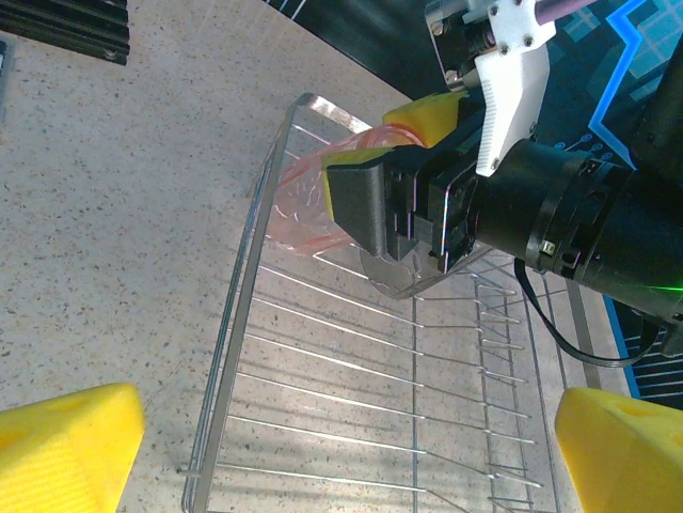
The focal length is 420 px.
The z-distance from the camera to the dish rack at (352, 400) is 15 inches.
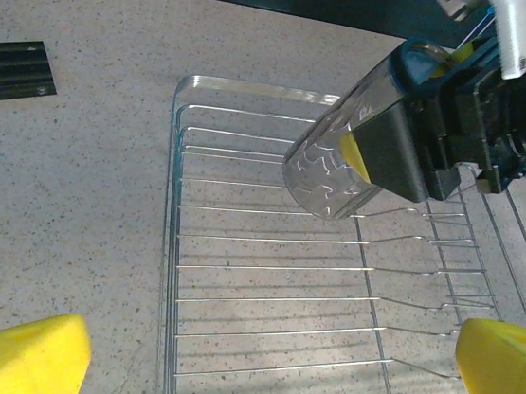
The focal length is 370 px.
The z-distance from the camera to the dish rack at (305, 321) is 15 inches.
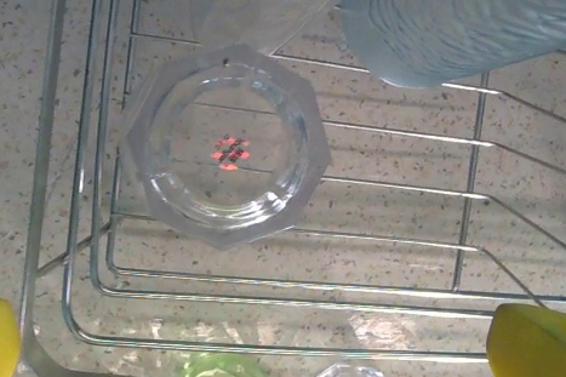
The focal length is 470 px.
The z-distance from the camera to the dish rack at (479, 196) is 12 inches.
